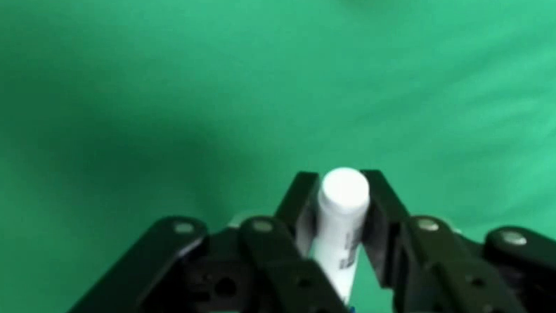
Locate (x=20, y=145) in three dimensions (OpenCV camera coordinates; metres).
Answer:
(-0.124, -0.005, 0.240)

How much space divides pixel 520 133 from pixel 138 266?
35.2cm

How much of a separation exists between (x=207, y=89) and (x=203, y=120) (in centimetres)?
1.7

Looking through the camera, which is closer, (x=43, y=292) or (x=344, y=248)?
(x=344, y=248)

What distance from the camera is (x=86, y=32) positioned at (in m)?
0.23

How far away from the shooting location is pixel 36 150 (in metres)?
0.24

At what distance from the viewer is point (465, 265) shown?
11.0 cm

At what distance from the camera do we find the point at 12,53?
22.3 cm

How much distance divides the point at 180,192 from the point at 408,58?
15.9 centimetres

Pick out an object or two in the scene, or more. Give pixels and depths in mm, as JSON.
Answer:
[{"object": "marker", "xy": [341, 238], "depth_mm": 161}]

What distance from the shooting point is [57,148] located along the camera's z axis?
248mm

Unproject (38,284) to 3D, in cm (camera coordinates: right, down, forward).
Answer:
(-12.9, 6.9, 27.2)

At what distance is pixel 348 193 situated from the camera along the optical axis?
156 mm

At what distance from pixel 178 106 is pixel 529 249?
18.6 cm

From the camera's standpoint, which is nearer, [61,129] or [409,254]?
[409,254]

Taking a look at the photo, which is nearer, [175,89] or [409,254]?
[409,254]

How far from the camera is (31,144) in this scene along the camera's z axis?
0.793 ft

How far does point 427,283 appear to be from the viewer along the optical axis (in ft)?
0.38
